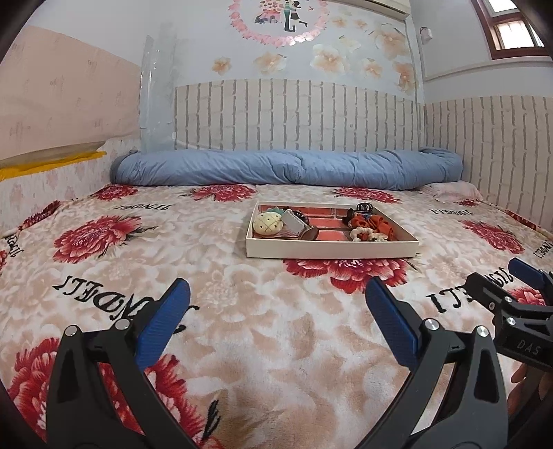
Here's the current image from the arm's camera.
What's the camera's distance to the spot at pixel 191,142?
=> Looking through the camera, the spot at pixel 191,142 is about 128.0 cm away.
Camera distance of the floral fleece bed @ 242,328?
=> By my estimate, the floral fleece bed @ 242,328 is 21.0 cm from the camera.
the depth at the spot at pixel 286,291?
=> The spot at pixel 286,291 is at a depth of 27.8 cm.
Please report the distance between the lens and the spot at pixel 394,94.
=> From where the picture was taken, the spot at pixel 394,94 is about 118.5 cm away.
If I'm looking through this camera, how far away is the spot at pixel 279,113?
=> From where the picture was taken, the spot at pixel 279,113 is about 124.5 cm away.
